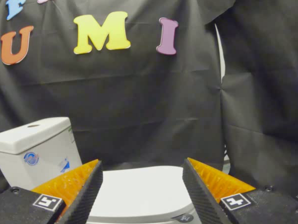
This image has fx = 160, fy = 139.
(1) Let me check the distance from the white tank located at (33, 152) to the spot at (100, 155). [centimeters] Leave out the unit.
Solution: 91.1
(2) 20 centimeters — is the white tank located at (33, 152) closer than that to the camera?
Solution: no
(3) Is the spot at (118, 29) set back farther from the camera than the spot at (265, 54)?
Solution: yes
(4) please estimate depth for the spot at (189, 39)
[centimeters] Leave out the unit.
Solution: 103.5
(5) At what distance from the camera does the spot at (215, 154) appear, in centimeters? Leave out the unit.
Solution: 117.6
